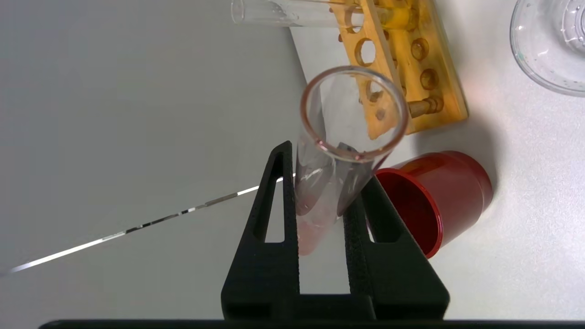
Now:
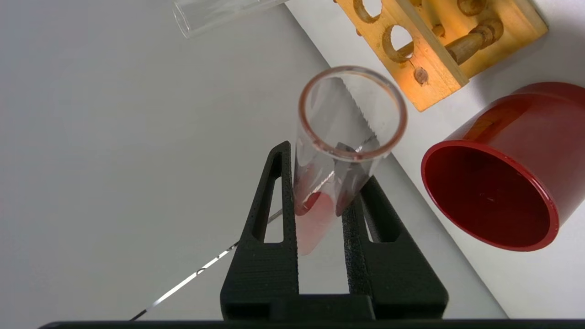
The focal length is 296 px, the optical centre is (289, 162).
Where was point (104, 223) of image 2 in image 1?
[55, 154]
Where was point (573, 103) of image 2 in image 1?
[469, 170]
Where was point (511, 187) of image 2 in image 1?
[417, 220]
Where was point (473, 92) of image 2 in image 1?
[411, 145]
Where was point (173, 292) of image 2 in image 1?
[104, 240]
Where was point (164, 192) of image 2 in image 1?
[127, 144]
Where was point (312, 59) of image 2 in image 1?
[295, 76]
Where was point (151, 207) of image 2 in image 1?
[110, 154]
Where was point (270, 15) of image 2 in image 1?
[273, 27]
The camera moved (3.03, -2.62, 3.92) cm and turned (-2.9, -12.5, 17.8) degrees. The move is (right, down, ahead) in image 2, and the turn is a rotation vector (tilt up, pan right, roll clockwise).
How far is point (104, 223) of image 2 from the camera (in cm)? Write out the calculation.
Same point in image 1: (55, 154)
Lens distortion: small
With the camera's turn undone = (55, 154) rotated by (2.9, 12.5, -17.8) degrees = (151, 195)
Shift in x = 151 - 104 = 47 px
Pixels from centre = 151 - 289 = -138 px
Depth = (focal length · move right - pixels from centre · move ahead) / shift = (296 · 3.03 - (-138) · 3.92) / 47 = (896.88 - (-540.96)) / 47 = 1437.84 / 47 = 30.6 cm
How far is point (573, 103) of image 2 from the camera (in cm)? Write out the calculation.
Same point in image 1: (469, 170)
Lens distortion: small
With the camera's turn undone = (469, 170) rotated by (2.9, 12.5, -17.8) degrees = (563, 78)
Shift in y = 78 - 103 = -25 px
Pixels from centre = 78 - 162 = -84 px
Depth = (focal length · move down - pixels from centre · move ahead) / shift = (296 · (-2.62) - (-84) · 3.92) / (-25) = (-775.52 - (-329.28)) / (-25) = -446.24 / (-25) = 17.8 cm
